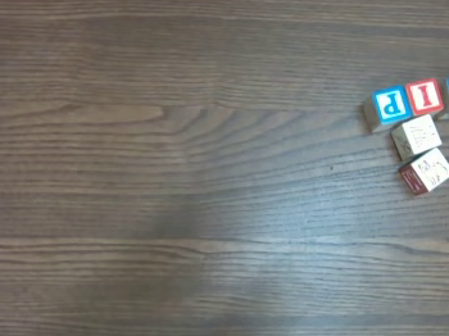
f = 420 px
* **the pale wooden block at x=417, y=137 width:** 3.7 cm
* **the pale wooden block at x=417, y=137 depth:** 37.6 cm
